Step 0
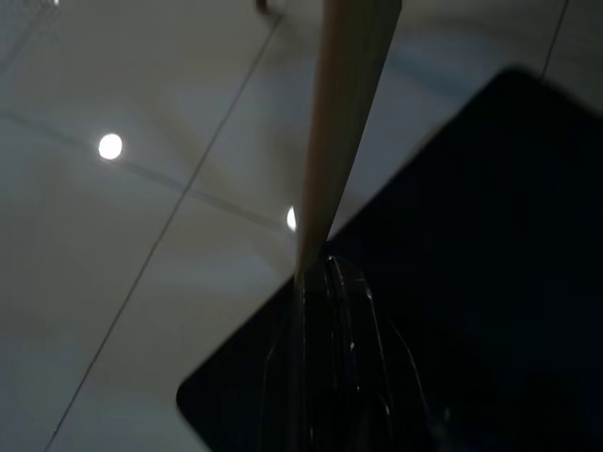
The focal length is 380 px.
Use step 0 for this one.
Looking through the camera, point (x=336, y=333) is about 7 centimetres away.
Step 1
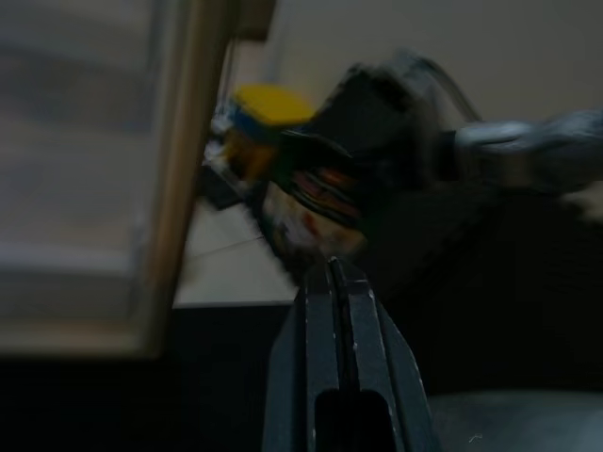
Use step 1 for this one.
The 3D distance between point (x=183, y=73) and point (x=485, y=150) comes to 30 centimetres.
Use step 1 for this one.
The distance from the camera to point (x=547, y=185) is 38 centimetres.
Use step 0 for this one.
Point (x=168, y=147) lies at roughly 85 centimetres from the camera.
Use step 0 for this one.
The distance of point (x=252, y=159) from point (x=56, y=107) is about 53 centimetres.
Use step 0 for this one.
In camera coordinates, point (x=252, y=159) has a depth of 82 centimetres.
